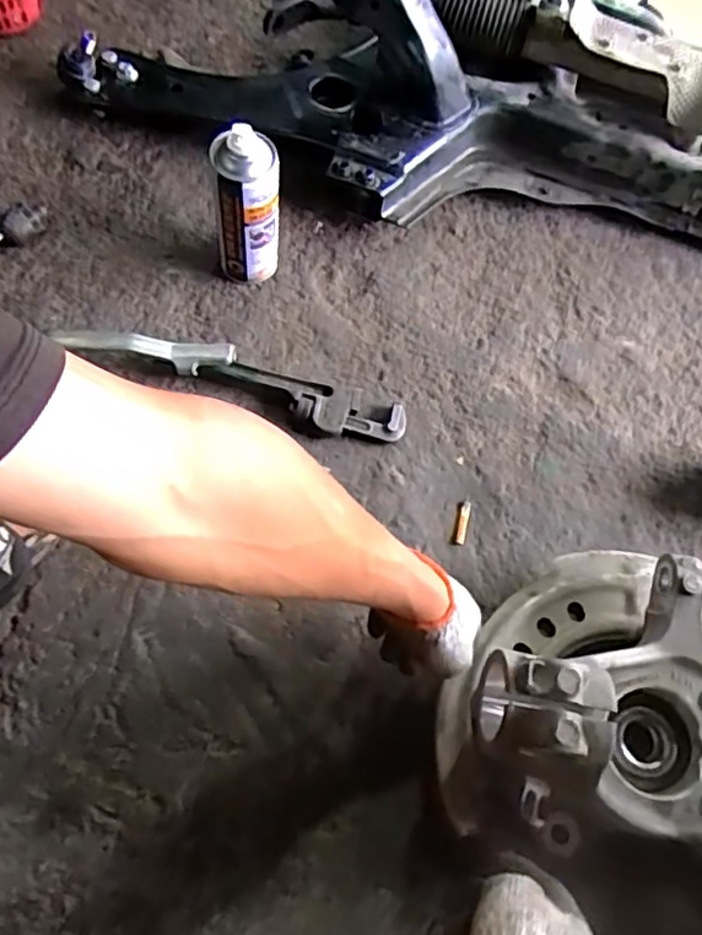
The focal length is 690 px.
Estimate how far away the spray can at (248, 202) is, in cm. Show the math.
Opposite edges: (240, 122), (257, 283)
Physical span ≈ 17.0 cm
Apparent span = √((257 − 240)² + (283 − 122)²) = 162 px
Distance = focal length × physical span ÷ apparent span = 690 × 17.0 ÷ 162 = 72.4 cm
